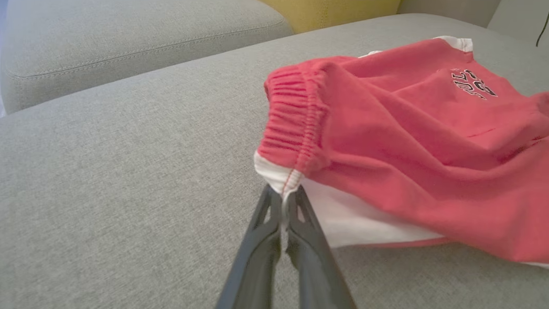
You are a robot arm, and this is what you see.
Prompt: Is pixel (244, 43) less than 0.24 meters out from the lens?
Response: nope

Prompt: What's the z-distance of pixel (406, 271) from the camera, in m? Reply in plain English.
Response: Its depth is about 0.133 meters.

Prompt: what is distance of pixel (232, 71) to the camera
Give it in m. Reply in plain English.
Response: That's 0.291 meters.

